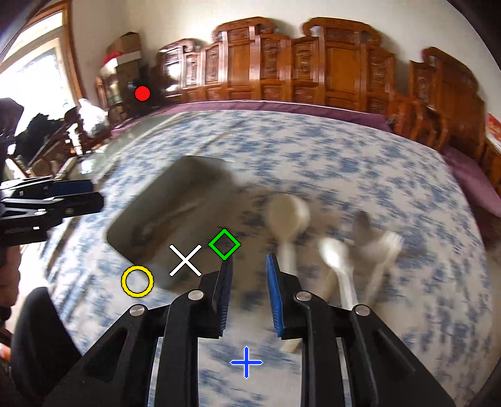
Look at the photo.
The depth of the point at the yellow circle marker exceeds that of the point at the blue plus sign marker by 7 cm.
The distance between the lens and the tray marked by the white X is 22 cm.
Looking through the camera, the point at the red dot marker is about 142 cm away.
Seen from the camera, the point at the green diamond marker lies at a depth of 25 cm.
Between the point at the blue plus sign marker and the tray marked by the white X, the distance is 14 cm.
